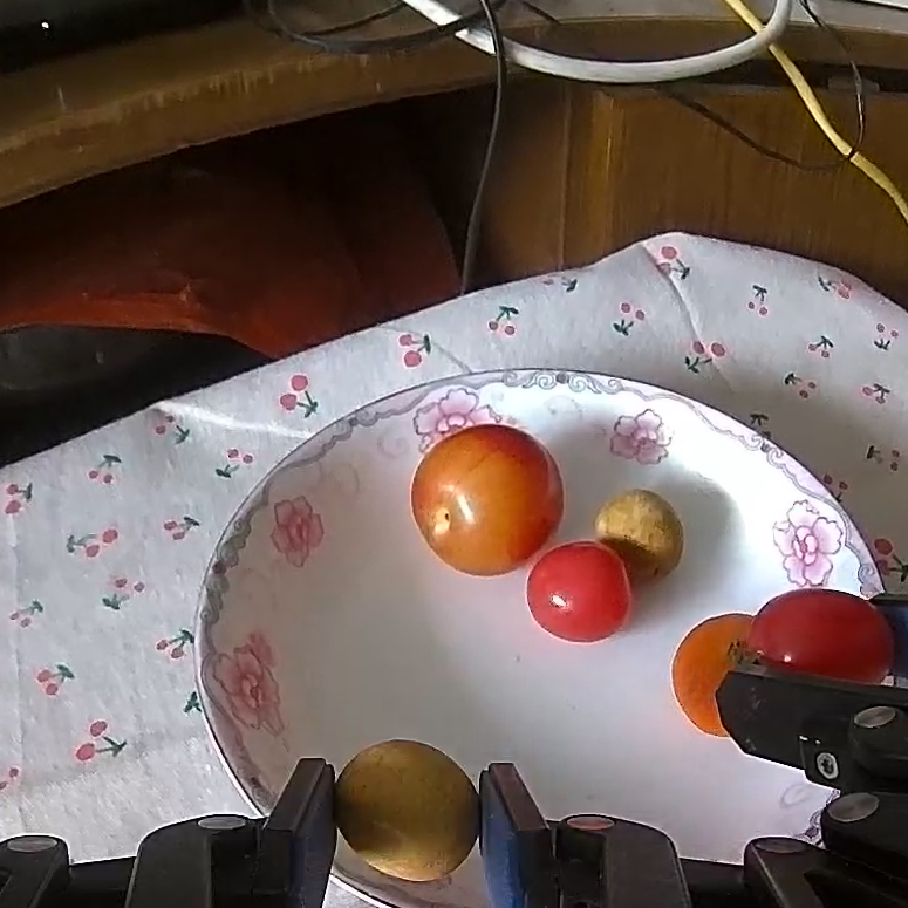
1. With image x growing to the right, if the target is the small red tomato seen at column 578, row 586 and the gripper is at the tan round fruit seen at column 402, row 797, is the error (target x minus gripper x) positive or negative?
positive
2. Would choosing the tan round fruit seen at column 402, row 797 be an error if the request was for whichever of the tan round fruit seen at column 402, row 797 and the small red tomato seen at column 578, row 586 is further left in the image?
no
3. Subtracting the camera distance of the tan round fruit seen at column 402, row 797 from that of the small red tomato seen at column 578, row 586, is the result negative or positive?
positive
